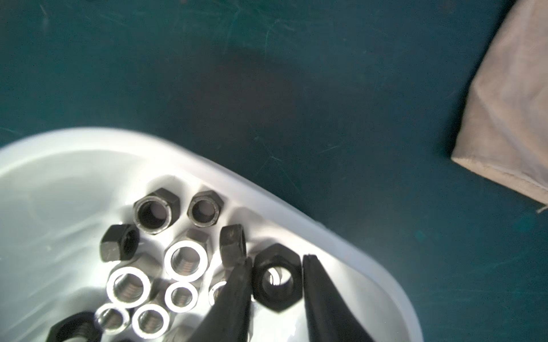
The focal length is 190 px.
The breadth of the silver nut at column 185, row 258 is about 24mm.
Seen from the camera, the silver nut at column 185, row 258 lies at a depth of 118mm.
